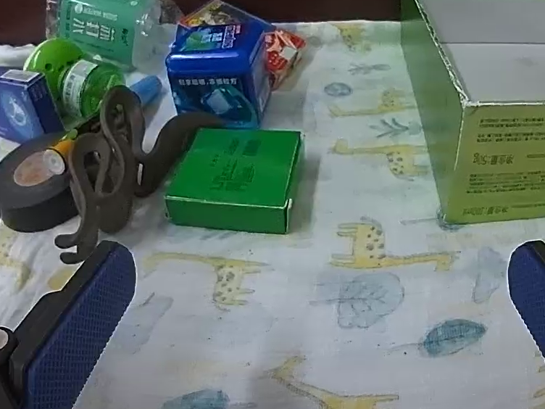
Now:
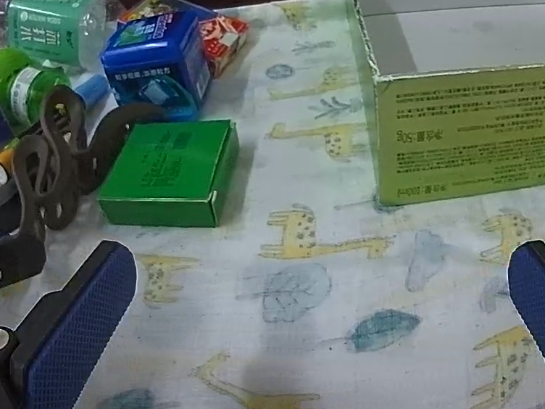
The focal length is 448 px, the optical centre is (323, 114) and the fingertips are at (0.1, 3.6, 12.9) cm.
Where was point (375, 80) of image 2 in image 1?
[463, 104]
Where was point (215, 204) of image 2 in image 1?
[289, 211]
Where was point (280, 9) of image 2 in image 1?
[336, 28]
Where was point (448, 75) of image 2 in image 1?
[527, 105]
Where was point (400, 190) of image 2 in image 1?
[466, 209]
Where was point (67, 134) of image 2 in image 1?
[125, 133]
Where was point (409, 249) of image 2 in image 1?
[473, 264]
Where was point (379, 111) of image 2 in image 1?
[463, 133]
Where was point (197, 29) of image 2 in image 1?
[263, 41]
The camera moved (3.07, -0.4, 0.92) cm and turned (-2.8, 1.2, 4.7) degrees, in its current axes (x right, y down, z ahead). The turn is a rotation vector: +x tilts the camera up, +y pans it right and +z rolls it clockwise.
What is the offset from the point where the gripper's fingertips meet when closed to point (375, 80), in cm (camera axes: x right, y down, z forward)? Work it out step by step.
In image 1: (463, 104)
Lens distortion: small
With the camera's turn undone = (463, 104) rotated by (2.8, -1.2, -4.7) degrees = (451, 71)
Parallax in x = 451 − 375 = 76 px
Pixels from centre = 451 − 323 = 128 px
Depth = (focal length × move right − pixels from centre × move ahead) / parallax = (448 × 3.07 − 128 × 0.92) / 76 = (1375.36 − 117.76) / 76 = 1257.6 / 76 = 16.5 cm
Right of the camera = (x − centre x) × depth / focal length = (375 − 323) × 16.5 / 448 = 1.9 cm
Down from the camera = (y − centre y) × depth / focal length = (80 − 114) × 16.5 / 448 = -1.3 cm
From the fingertips = (right, down, depth) − fingertips = (1.9, -1.3, 16.5) − (0.1, 3.6, 12.9) = (1.8, -4.9, 3.6) cm
Is that point where the fingertips would close? no
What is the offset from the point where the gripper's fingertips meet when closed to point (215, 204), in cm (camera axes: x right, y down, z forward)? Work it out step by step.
In image 1: (289, 211)
Lens distortion: small
With the camera's turn undone = (289, 211) rotated by (2.8, -1.2, -4.7) degrees = (287, 191)
Parallax in x = 287 − 215 = 72 px
Pixels from centre = 287 − 323 = -36 px
Depth = (focal length × move right − pixels from centre × move ahead) / parallax = (448 × 3.07 − (-36) × 0.92) / 72 = (1375.36 − (-33.12)) / 72 = 1408.48 / 72 = 19.6 cm
Right of the camera ≈ -4.9 cm
Down from the camera ≈ 4.1 cm
From the fingertips = (right, down, depth) − fingertips = (-4.9, 4.1, 19.6) − (0.1, 3.6, 12.9) = (-5.0, 0.5, 6.7) cm
Is that point where the fingertips would close? no
